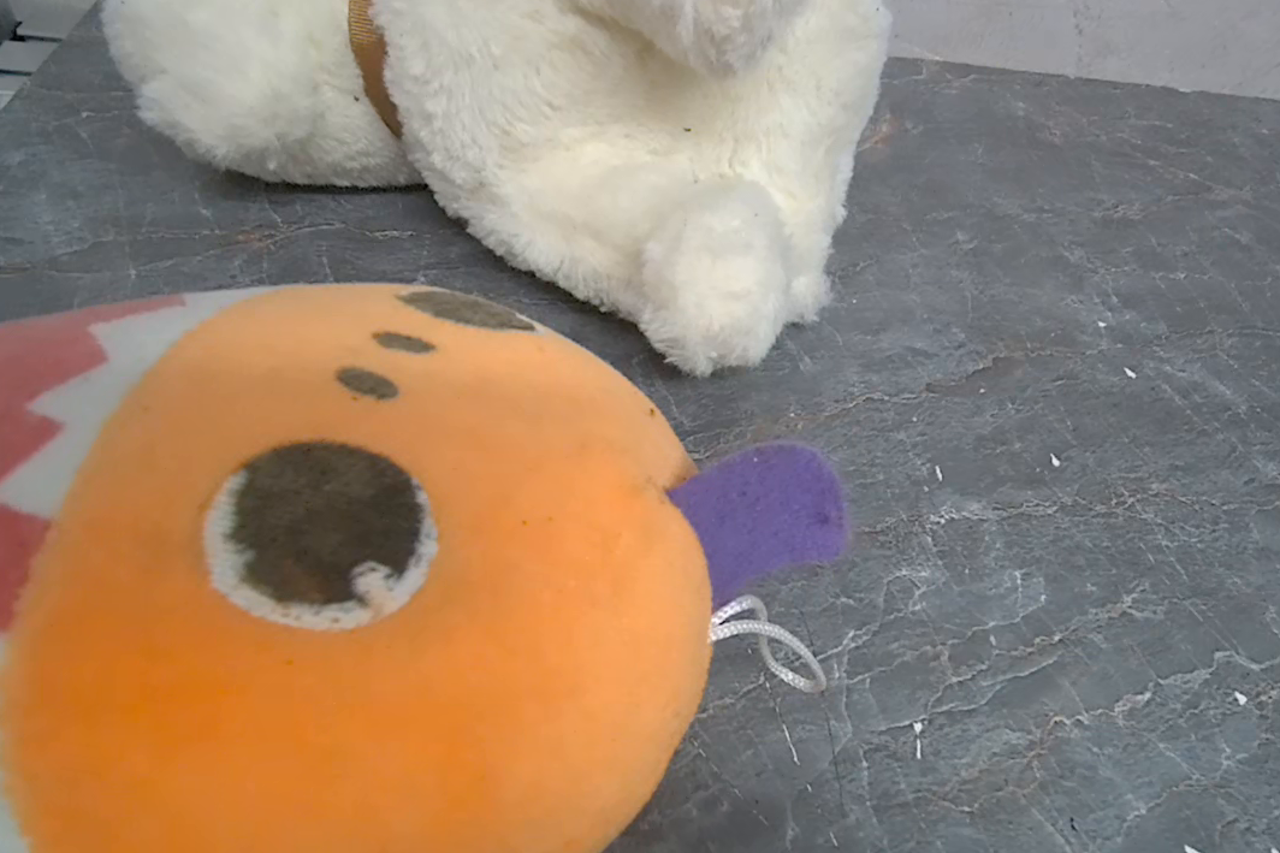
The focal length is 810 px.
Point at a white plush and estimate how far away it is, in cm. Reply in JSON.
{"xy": [588, 83], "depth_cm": 20.5}
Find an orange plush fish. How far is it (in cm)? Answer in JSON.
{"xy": [262, 633], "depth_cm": 8.8}
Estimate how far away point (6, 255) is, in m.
0.245
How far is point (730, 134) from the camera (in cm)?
23.6
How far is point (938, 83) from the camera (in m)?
0.393
